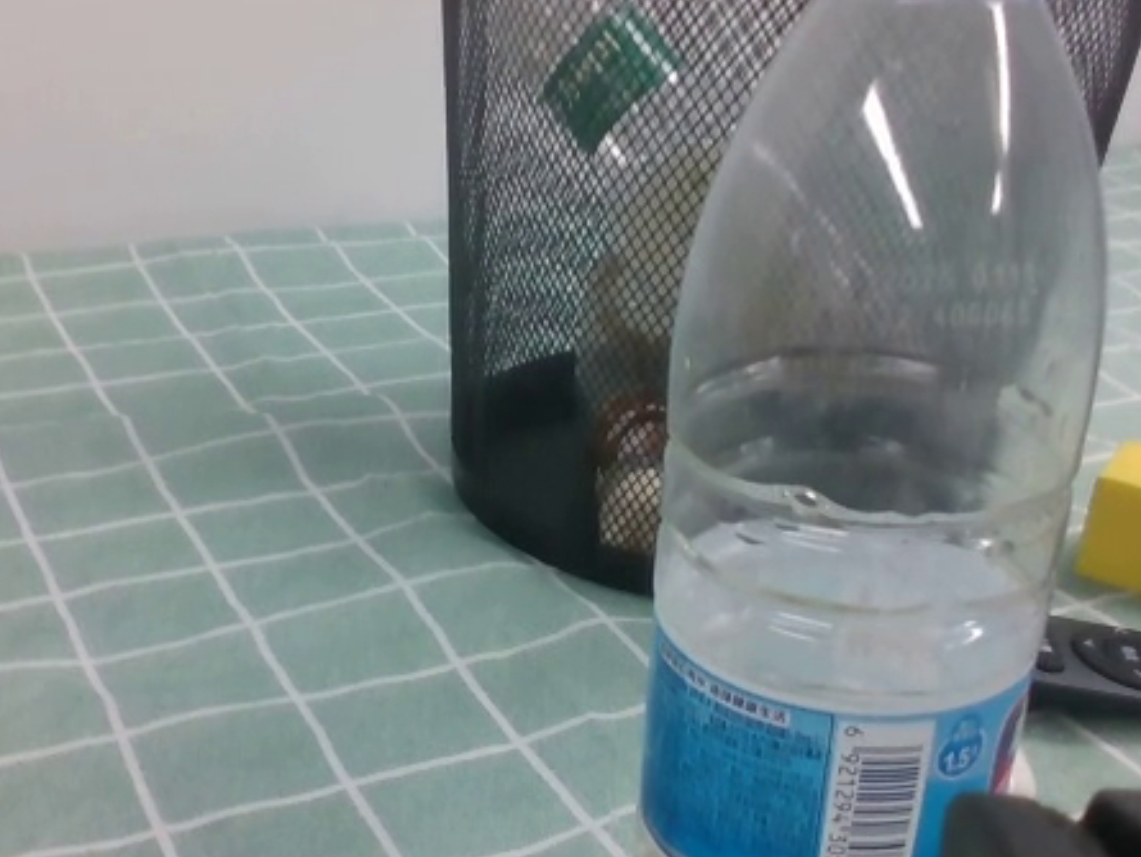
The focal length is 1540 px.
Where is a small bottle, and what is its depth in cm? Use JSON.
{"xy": [891, 316], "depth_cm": 20.8}
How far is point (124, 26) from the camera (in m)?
0.69
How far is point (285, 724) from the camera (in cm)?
39.7
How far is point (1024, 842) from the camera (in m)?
0.10
